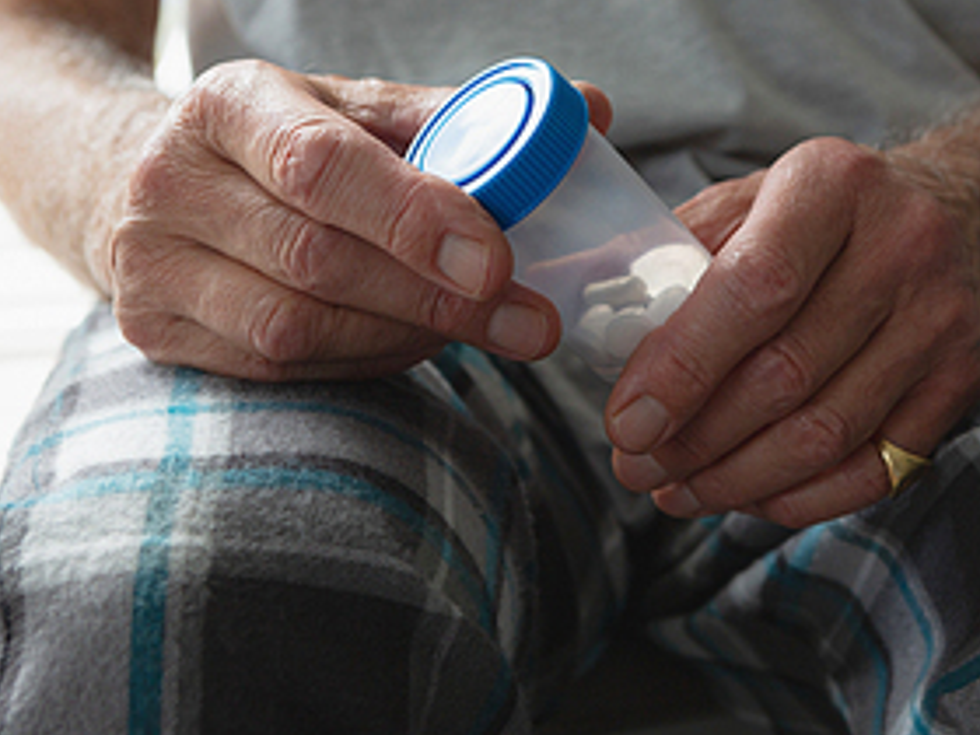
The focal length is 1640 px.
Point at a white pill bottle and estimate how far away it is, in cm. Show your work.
Location: (565, 208)
Endpoints: (467, 82), (656, 327)
Span in pixels = √((656 - 467)² + (327 - 82)²) = 309 px
Real span ≈ 7.0 cm
Depth = focal length × real span / span in pixels = 1640 × 7.0 / 309 = 37.2 cm
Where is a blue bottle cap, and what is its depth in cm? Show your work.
Location: (505, 138)
Endpoints: (439, 176), (579, 92)
Span in pixels = √((579 - 439)² + (176 - 92)²) = 163 px
Real span ≈ 3.5 cm
Depth = focal length × real span / span in pixels = 1640 × 3.5 / 163 = 35.2 cm
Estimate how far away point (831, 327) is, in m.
0.39
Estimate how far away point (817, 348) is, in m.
0.39
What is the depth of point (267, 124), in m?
0.37
